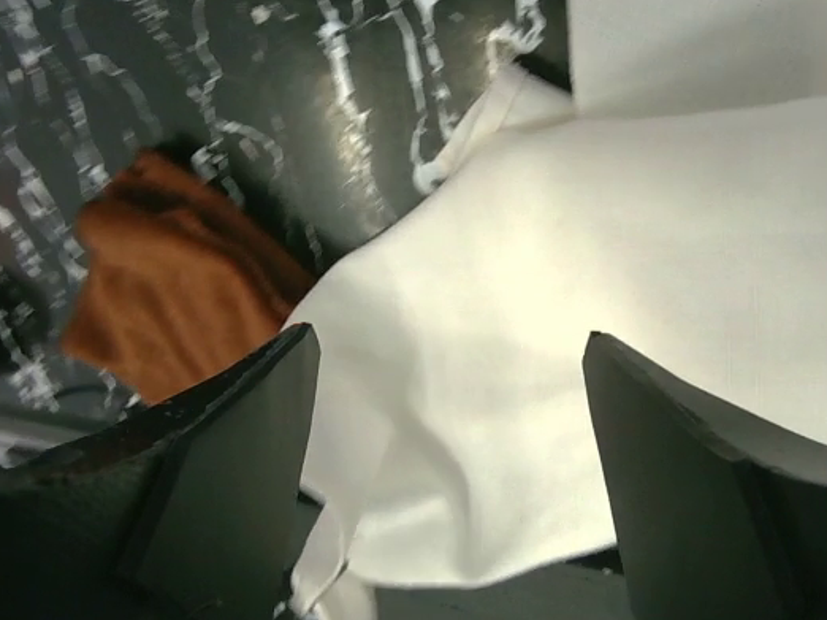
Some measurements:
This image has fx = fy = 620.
L/R of the cloth at column 189, row 286 w.r.t. gripper	left
forward distance from the gripper tips along the tool axis to the cloth at column 189, row 286	4.8 inches
